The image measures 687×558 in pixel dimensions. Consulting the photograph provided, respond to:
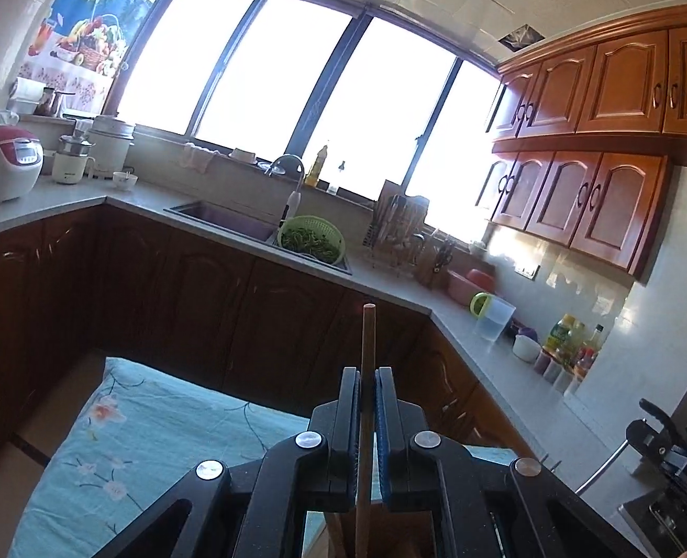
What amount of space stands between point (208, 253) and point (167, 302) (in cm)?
25.4

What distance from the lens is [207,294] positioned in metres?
1.13

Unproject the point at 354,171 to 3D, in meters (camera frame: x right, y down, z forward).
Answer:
(0.053, -0.568, 1.704)

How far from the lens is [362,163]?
169.6 centimetres

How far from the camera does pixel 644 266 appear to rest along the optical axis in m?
0.71

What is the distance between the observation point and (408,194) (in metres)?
1.79

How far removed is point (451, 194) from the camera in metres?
1.83

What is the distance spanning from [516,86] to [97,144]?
212.3cm

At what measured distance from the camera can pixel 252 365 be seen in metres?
1.22

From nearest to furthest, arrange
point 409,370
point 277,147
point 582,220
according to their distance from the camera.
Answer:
point 582,220
point 409,370
point 277,147

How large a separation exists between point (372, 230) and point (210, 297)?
0.87 meters

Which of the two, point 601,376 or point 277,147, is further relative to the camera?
point 277,147

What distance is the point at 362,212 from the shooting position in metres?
1.67

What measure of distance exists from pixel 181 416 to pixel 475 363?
0.81 meters

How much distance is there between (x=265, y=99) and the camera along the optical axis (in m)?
1.52

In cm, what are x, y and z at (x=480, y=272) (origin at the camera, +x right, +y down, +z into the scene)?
(74.0, -3.9, 168.9)

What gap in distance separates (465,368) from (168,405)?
0.85 meters

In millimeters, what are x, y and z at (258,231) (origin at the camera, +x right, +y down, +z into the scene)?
(-402, -224, 1527)

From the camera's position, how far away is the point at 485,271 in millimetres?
1817

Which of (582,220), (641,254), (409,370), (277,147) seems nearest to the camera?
(641,254)

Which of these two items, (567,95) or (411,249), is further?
(411,249)

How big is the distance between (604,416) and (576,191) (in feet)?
2.80

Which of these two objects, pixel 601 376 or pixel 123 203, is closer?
pixel 601 376
